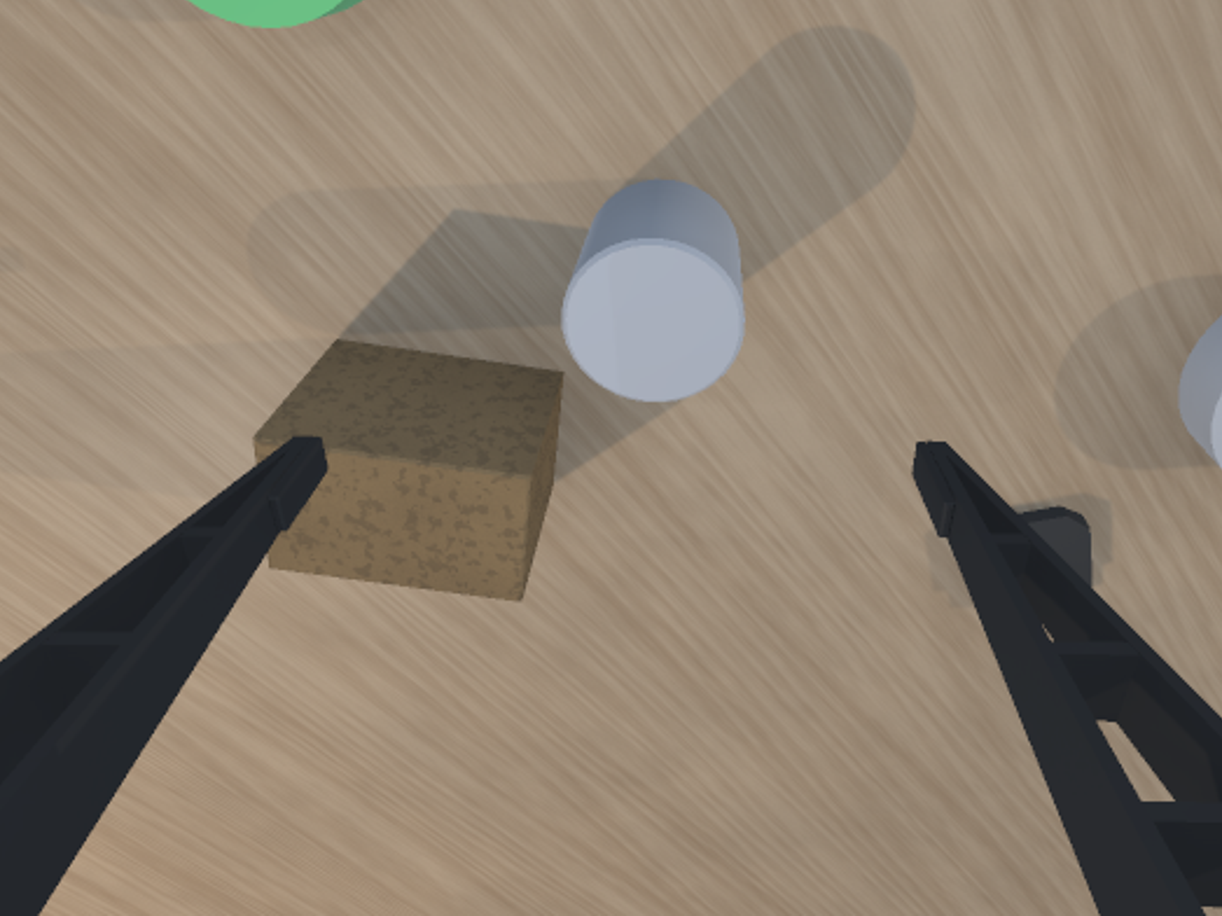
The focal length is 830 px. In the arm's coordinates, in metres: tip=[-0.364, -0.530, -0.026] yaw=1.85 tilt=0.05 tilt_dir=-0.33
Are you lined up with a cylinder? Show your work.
Cylinder: at (657, 293)
Spot straight below the gripper: (645, 294)
Error right in the picture ≈ 0.002 m
Error up in the picture ≈ 0.000 m
Picture right, in the arm's axes = (cos(yaw), sin(yaw)) = (cos(1.85), sin(1.85)) = (-0.276, 0.961)
Picture up, in the arm's axes = (-sin(yaw), cos(yaw)) = (-0.961, -0.276)
Move = error right * picture right + error up * picture up = 0.002 * (-0.276, 0.961) + 0.000 * (-0.961, -0.276) = (-0.001, 0.002) m
Target = tip + move = (-0.364, -0.530) + (-0.001, 0.002) = (-0.365, -0.528) m
Length of the move = sqrt((-0.001)^2 + 0.002^2) = 0.002 m
Lined up (within 0.02 m)? 0.002 < 0.02, so yes
